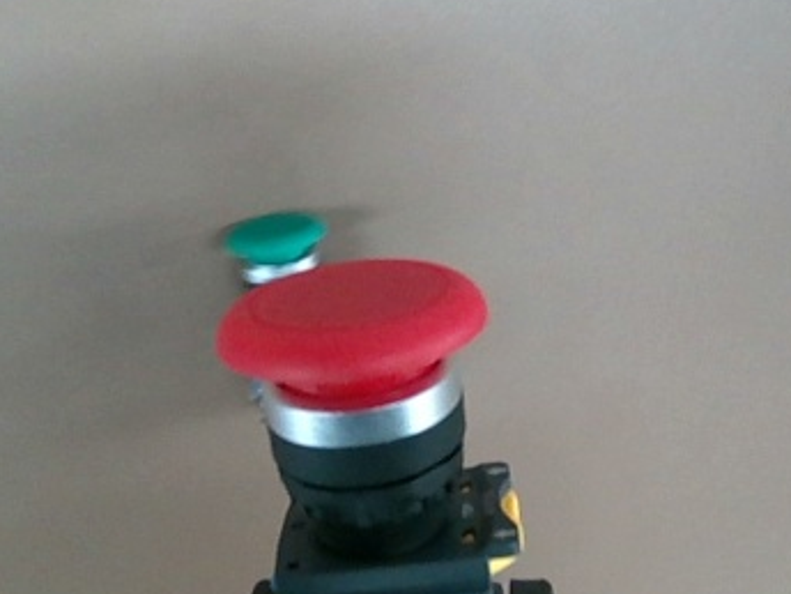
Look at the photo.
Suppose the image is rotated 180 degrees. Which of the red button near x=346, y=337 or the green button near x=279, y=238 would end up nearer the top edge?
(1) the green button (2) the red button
2
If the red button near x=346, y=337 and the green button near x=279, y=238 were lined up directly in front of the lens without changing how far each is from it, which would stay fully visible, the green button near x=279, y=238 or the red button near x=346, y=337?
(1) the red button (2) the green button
1
